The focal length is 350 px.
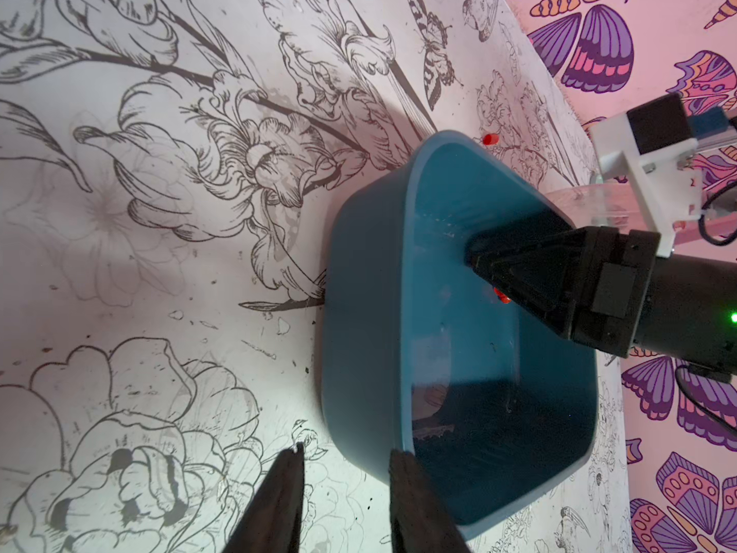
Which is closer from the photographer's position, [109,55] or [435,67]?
[109,55]

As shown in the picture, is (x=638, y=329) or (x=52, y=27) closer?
(x=52, y=27)

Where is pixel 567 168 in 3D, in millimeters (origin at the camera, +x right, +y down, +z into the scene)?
(289, -148, 522)

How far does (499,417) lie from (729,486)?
54.7 cm

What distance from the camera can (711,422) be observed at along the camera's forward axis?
0.582 meters

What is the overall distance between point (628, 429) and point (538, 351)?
0.509 meters

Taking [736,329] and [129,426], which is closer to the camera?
[129,426]

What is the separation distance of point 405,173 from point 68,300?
0.411 ft

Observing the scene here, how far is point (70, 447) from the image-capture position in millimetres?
106

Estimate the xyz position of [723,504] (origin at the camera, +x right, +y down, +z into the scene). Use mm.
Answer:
(531, 320, 559)

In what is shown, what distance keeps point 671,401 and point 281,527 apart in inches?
30.64

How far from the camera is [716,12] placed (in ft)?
1.484

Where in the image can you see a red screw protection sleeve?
(502,295)

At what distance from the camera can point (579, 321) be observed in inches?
8.13

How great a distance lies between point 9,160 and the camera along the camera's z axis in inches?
3.99

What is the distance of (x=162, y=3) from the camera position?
0.138 metres

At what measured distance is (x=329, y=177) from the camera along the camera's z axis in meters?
0.194

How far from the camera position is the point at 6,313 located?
9.8 cm
